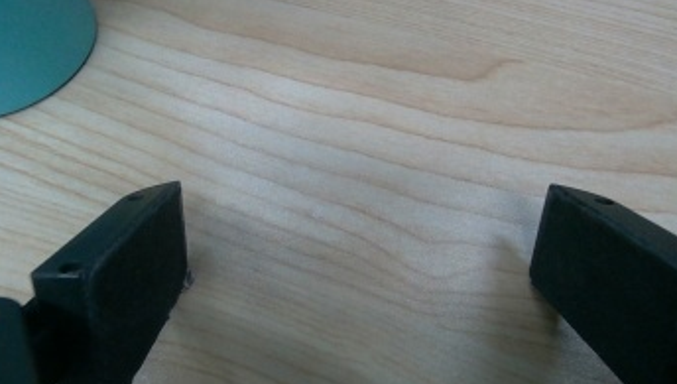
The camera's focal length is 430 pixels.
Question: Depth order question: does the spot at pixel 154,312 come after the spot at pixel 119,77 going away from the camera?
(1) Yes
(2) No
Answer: 2

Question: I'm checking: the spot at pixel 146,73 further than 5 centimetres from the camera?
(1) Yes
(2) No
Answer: 1

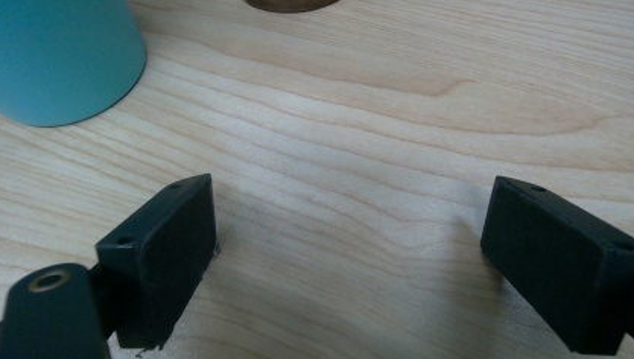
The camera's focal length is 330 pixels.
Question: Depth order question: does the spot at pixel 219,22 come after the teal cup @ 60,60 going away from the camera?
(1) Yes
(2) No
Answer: 1

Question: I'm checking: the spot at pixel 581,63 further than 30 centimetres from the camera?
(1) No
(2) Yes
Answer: 1

